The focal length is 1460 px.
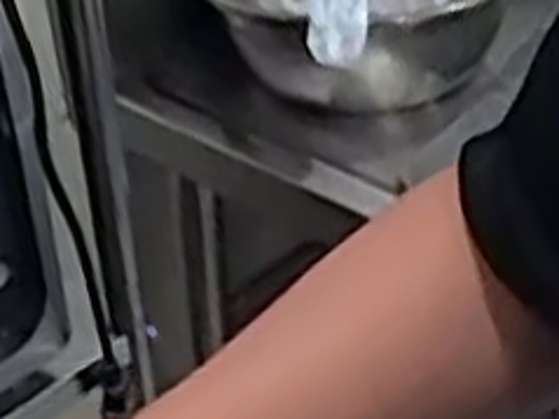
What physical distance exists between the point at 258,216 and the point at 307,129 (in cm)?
19.8

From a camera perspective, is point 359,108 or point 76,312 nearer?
point 76,312

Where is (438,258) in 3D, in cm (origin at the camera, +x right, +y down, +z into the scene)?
(4.8, 1.5, 44.1)

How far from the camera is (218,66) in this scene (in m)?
1.23

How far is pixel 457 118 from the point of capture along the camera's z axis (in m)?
1.19

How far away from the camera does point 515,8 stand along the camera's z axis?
122.9 cm

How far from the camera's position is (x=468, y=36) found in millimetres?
1209

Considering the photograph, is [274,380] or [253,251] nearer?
[274,380]

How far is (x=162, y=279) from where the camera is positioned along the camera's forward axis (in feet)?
4.12

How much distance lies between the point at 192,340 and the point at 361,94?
0.896 ft

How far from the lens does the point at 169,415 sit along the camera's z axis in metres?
0.41

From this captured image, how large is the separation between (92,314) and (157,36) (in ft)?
1.29

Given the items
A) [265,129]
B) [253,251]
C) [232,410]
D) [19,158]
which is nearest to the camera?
[232,410]

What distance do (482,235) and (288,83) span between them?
78.0 cm

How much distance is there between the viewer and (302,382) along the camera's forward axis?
421 millimetres

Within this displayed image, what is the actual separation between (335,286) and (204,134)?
30.48 inches

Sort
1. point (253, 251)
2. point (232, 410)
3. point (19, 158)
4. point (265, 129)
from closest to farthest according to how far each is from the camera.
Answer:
point (232, 410), point (19, 158), point (265, 129), point (253, 251)

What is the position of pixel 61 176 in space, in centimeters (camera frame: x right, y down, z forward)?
(-12.6, -1.9, 84.9)

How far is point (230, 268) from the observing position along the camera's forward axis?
1.36 meters

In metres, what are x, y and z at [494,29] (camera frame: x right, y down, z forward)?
(0.179, -0.150, 1.223)

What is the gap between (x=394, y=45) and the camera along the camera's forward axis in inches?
46.80

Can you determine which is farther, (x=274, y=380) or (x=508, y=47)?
(x=508, y=47)

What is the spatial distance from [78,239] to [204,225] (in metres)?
0.43
